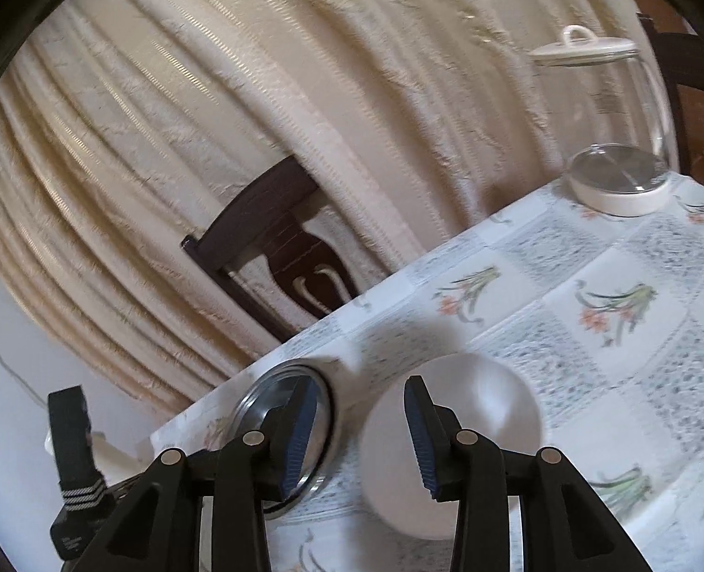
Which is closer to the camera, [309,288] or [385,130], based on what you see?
[385,130]

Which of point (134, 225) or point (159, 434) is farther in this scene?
point (134, 225)

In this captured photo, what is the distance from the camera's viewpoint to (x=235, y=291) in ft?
2.217

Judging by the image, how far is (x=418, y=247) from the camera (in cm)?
52.5

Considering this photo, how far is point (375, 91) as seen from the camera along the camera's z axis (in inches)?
16.17

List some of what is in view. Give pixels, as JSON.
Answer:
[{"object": "glass jar", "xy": [608, 118]}, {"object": "white bowl", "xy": [472, 413]}]

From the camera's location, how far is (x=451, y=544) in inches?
4.61

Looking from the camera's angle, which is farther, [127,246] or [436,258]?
[127,246]

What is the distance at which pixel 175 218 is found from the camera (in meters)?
0.588

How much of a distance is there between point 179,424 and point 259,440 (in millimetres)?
543

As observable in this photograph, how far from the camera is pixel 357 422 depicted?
24.1 centimetres

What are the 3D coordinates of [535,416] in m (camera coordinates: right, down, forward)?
(0.090, 0.062, 0.110)

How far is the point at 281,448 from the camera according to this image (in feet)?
0.237

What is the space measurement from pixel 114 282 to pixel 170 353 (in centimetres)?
27.8

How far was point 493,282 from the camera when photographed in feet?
0.856

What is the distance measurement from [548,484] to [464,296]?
9.45 inches

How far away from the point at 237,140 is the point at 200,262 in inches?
11.70

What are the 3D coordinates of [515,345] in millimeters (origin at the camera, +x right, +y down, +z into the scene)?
(130, 45, 199)
